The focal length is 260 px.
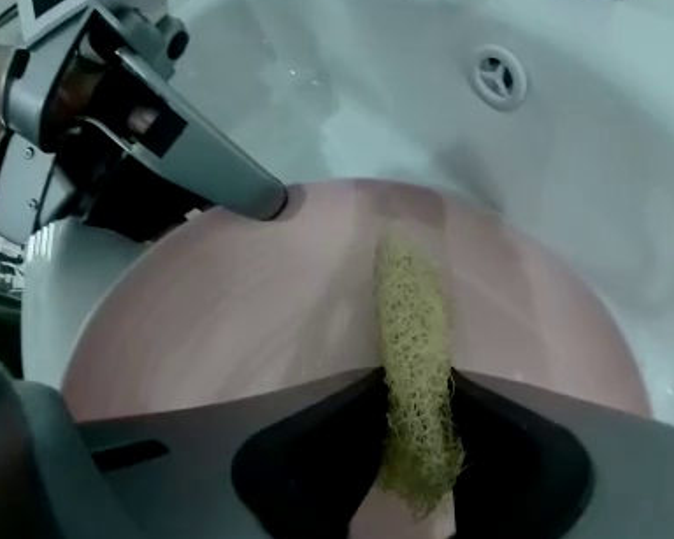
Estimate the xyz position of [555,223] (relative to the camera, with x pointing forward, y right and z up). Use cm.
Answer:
(10.9, 11.6, 2.3)

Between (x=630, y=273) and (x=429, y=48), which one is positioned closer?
(x=630, y=273)

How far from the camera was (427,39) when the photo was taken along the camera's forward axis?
0.10 metres

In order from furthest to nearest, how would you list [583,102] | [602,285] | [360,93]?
[360,93] > [602,285] > [583,102]

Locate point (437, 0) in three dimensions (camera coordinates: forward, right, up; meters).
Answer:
(0.082, 0.038, 0.126)

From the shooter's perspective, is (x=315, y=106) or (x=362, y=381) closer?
(x=362, y=381)

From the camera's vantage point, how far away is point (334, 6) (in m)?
0.14

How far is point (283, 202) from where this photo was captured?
14.6cm

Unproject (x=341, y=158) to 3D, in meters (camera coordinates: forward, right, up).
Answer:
(0.202, 0.001, 0.087)

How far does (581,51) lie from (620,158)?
4.4cm

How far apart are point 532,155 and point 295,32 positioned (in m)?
0.24

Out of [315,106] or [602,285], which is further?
[315,106]

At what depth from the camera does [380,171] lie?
187 millimetres

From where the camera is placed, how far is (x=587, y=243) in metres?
0.10

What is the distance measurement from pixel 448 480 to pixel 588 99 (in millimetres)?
157

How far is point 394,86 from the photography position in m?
0.16

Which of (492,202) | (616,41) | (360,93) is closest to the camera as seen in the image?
(616,41)

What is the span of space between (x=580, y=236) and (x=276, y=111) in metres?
0.27

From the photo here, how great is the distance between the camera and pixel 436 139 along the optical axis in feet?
0.51

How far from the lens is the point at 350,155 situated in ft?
0.66

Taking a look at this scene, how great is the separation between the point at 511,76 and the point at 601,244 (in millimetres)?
95

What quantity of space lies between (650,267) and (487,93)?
0.384 ft

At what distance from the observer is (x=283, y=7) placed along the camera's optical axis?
0.609 feet
